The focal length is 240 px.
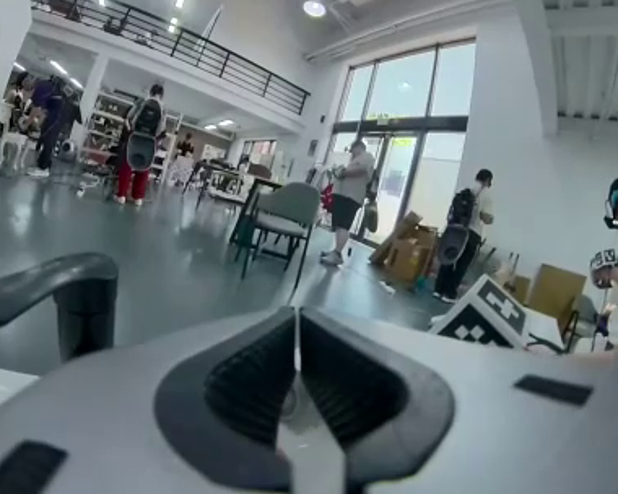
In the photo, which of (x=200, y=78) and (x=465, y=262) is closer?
(x=465, y=262)

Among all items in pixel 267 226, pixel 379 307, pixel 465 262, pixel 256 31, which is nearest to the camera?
pixel 267 226

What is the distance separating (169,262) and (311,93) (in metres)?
5.929

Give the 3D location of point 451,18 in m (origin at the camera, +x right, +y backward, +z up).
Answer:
(2.572, -2.711, 3.745)

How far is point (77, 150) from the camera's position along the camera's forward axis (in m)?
3.203

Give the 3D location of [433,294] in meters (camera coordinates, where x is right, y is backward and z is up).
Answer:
(1.414, -2.717, -0.589)

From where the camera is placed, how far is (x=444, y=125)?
3421mm

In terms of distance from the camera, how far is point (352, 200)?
107.60 inches

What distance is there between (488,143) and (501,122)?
0.348 meters

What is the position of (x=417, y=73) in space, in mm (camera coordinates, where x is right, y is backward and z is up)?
(2167, -3738, 3228)

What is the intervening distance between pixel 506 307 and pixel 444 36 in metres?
5.097

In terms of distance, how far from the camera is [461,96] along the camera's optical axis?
3.165m

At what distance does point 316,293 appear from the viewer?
1.913 m

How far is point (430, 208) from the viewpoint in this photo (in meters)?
3.763

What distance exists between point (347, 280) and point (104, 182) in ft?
11.616

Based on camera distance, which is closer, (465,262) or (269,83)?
(465,262)

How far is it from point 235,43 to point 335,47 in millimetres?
2430

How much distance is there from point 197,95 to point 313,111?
2920 mm

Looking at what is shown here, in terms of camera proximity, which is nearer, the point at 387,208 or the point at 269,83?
the point at 387,208

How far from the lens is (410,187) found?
398.7cm

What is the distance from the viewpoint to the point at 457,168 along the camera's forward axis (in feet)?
11.091

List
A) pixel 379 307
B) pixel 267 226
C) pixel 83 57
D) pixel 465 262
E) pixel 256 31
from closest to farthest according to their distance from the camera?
pixel 267 226, pixel 379 307, pixel 465 262, pixel 83 57, pixel 256 31

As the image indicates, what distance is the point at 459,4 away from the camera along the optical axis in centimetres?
230.5
